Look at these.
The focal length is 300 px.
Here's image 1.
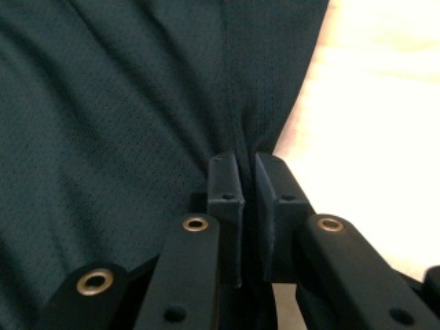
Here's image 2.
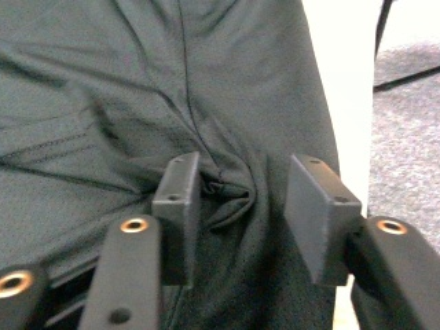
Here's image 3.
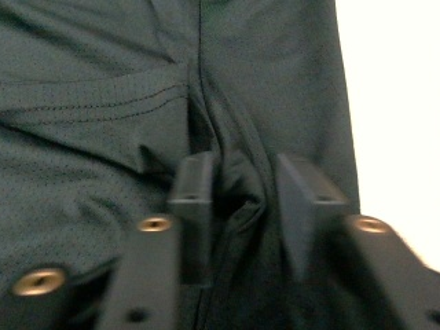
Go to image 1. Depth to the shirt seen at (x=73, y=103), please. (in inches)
5.0
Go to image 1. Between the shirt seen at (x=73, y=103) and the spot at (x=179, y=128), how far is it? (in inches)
2.0
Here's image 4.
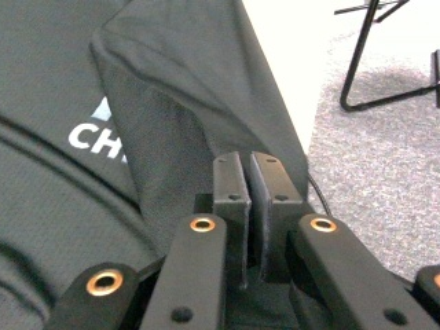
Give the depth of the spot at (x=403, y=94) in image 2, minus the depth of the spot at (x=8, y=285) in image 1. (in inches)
36.2
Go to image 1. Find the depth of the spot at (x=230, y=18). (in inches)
5.5
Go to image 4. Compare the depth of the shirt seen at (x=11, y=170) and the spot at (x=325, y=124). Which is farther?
spot at (x=325, y=124)
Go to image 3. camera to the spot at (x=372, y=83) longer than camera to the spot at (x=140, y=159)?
yes
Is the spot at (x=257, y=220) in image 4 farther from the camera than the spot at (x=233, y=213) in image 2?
no
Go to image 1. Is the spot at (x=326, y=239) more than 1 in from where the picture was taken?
yes
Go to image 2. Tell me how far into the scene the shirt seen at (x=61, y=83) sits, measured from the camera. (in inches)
6.6
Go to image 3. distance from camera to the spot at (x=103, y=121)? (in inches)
4.9
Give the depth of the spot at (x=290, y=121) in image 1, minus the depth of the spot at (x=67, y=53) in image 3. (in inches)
-1.1
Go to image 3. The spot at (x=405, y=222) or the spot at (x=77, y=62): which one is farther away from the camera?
spot at (x=77, y=62)
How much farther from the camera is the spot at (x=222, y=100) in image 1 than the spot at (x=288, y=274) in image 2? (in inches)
0.9
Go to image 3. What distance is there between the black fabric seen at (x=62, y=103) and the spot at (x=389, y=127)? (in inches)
5.6
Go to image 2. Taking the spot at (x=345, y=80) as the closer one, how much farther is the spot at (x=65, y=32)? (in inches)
1.2
